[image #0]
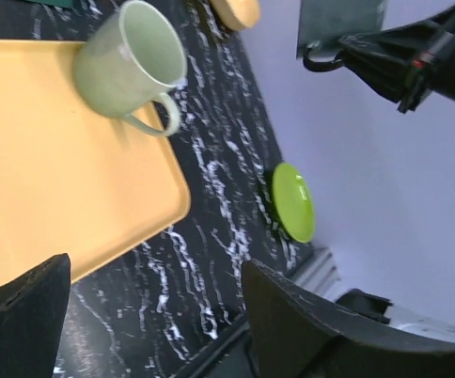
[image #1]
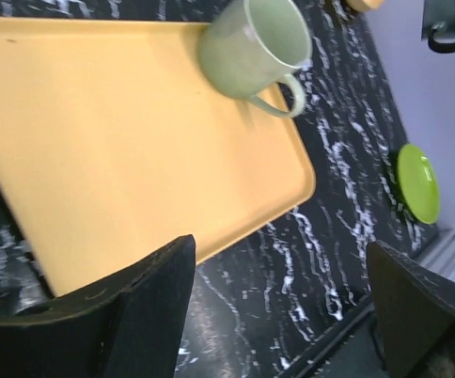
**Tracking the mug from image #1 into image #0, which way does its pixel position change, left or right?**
Left

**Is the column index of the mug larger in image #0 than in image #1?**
No

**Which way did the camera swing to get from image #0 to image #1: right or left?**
Left

